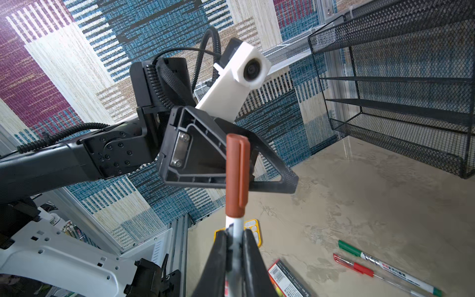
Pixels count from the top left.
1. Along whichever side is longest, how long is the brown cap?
about 4.0 centimetres
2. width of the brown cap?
about 1.1 centimetres
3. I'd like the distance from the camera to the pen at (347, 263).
about 32.6 centimetres
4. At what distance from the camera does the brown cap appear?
about 8.1 centimetres
